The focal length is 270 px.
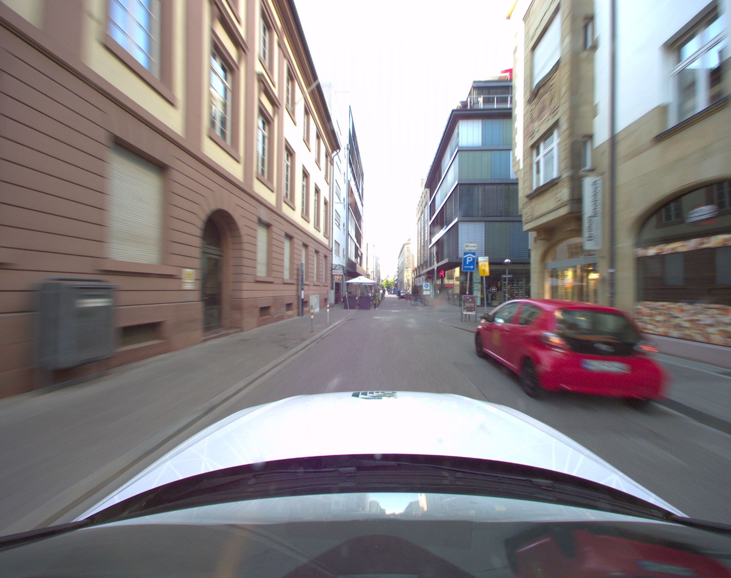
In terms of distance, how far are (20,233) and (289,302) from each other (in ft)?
32.5

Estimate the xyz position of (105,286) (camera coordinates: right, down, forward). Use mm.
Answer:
(-3961, -9, 4079)

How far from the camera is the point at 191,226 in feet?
21.9

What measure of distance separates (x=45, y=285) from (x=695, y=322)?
38.6ft

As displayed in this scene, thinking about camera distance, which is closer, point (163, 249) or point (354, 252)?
point (163, 249)

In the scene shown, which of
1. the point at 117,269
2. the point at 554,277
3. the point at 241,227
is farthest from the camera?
the point at 554,277

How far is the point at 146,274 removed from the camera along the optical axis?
544 cm

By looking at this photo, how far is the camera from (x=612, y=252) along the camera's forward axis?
7809 millimetres

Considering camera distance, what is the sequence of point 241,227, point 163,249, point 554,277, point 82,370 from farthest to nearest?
point 554,277 > point 241,227 > point 163,249 > point 82,370

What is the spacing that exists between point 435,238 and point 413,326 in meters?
26.9

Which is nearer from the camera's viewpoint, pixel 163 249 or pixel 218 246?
pixel 163 249

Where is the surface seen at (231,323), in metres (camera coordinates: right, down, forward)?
(-4.63, 1.19, 9.09)

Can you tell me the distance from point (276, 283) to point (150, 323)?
646 cm

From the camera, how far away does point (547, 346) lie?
3.86m

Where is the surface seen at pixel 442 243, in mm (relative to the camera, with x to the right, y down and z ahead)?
(8135, -4896, 30974)

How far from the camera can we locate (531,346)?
4071mm

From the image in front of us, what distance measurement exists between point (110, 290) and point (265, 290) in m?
6.68

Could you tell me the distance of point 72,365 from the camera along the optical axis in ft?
12.2

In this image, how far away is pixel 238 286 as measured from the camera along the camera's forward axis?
8900 millimetres

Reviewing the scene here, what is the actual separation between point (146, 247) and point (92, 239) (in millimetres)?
1288

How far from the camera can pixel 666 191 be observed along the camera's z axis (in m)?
6.40

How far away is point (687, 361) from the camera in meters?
5.82

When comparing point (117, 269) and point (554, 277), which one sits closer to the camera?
point (117, 269)
